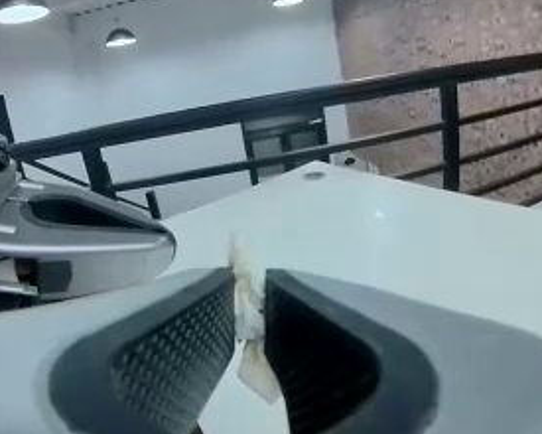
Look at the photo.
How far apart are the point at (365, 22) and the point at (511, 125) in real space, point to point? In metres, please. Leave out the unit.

3.21

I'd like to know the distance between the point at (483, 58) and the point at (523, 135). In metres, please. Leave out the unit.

0.85

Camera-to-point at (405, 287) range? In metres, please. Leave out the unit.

0.42

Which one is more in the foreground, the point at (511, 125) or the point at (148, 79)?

point at (511, 125)

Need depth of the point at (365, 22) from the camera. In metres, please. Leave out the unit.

4.24

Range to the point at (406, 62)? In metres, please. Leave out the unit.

3.59

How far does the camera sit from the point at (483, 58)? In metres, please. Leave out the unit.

2.31

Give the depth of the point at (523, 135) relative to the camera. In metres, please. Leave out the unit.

2.22

